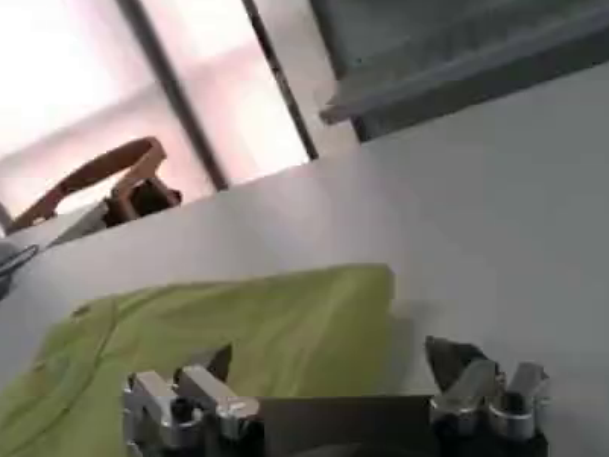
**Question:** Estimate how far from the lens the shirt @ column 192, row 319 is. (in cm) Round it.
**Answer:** about 36 cm

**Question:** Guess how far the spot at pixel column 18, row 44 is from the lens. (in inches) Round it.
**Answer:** about 80 in

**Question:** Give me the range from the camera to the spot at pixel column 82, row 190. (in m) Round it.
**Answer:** about 2.07 m

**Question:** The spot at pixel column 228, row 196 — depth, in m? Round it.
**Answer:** about 0.65 m

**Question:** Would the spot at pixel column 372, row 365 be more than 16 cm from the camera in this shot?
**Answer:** yes

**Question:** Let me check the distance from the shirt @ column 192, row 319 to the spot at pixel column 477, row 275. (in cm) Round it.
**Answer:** about 20 cm

